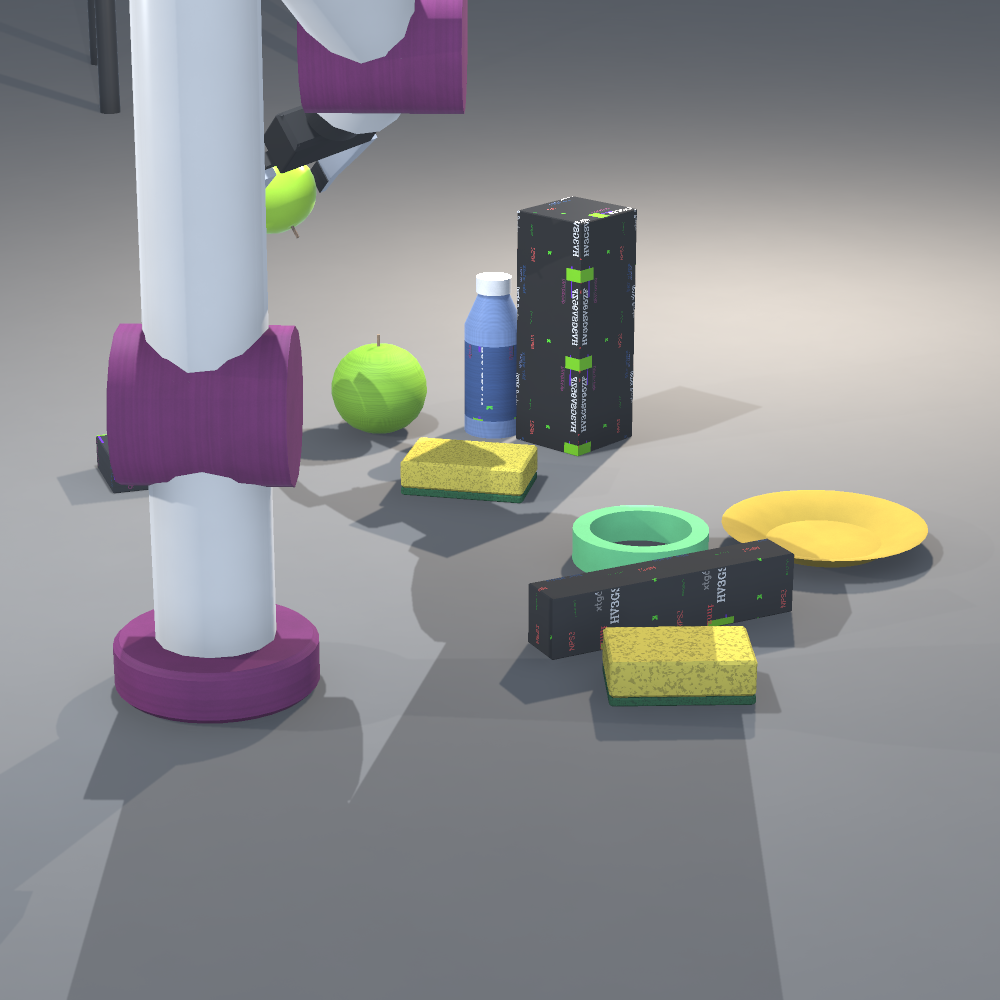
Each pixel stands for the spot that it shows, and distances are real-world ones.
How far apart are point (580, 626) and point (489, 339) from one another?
0.47 m

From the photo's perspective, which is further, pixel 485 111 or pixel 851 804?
pixel 485 111

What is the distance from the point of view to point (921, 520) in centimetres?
191.7

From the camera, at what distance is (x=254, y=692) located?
5.271ft

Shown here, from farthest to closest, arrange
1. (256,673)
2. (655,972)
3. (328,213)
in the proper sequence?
(328,213), (256,673), (655,972)

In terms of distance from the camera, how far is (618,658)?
1.63 meters

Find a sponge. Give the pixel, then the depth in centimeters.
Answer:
[679,666], 162.8 centimeters

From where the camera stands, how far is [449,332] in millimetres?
2457

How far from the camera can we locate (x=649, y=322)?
8.180 ft

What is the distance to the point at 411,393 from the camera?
6.993 feet

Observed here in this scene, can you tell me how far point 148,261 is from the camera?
155.3cm

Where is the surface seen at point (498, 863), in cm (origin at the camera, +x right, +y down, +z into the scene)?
(-0.1, 20.6, 143.5)

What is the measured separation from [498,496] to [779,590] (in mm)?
304

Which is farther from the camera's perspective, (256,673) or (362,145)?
(362,145)

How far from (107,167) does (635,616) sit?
1.61 metres

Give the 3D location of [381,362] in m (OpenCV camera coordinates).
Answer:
(-0.099, -0.115, 2.126)

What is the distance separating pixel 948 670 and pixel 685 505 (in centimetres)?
35.7

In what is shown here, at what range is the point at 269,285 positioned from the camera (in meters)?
2.62
